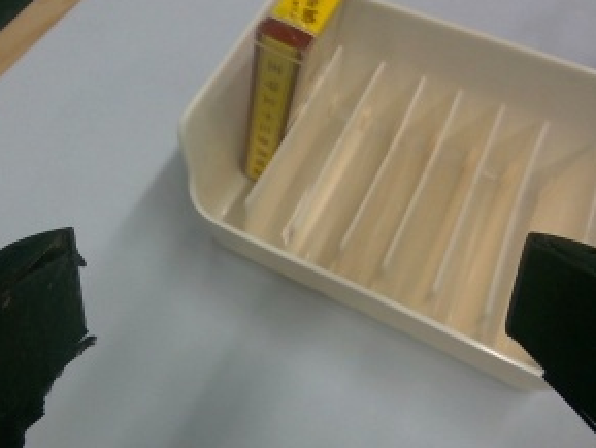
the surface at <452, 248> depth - 10.6 in
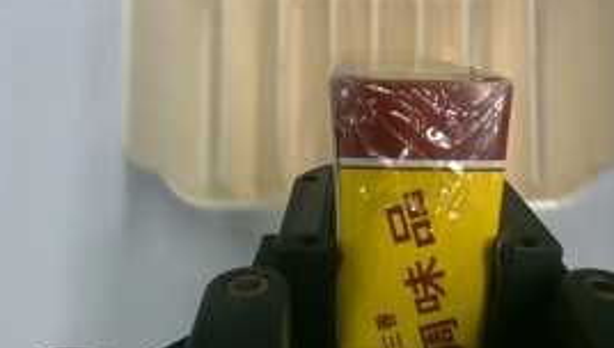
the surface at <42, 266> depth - 13.3 in
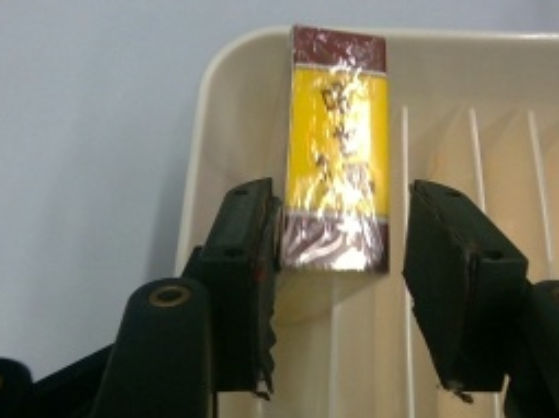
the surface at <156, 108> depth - 10.3 in
